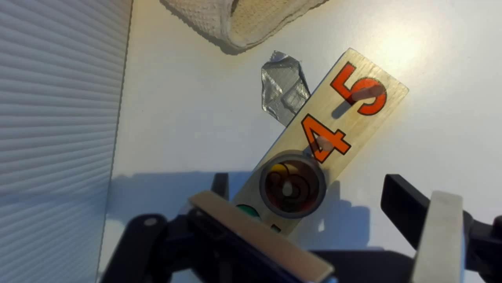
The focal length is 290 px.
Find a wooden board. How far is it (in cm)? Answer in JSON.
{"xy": [353, 122], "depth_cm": 21.8}
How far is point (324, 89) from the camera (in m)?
0.220
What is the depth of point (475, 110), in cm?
21.2
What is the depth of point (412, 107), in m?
0.219
